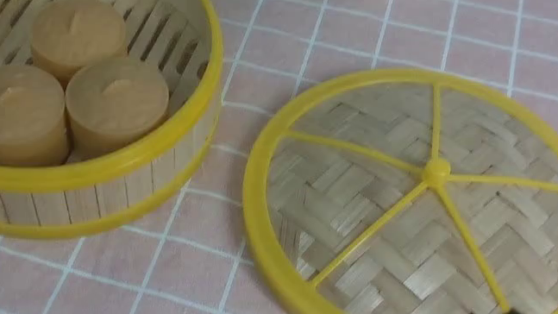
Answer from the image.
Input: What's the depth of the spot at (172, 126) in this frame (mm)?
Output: 455 mm
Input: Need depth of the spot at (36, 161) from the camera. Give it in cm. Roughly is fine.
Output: 45 cm
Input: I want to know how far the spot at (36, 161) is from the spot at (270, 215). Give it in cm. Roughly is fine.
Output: 14 cm
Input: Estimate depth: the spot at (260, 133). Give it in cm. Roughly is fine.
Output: 52 cm
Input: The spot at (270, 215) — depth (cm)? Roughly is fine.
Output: 48 cm
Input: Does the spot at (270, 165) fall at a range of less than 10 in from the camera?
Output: no
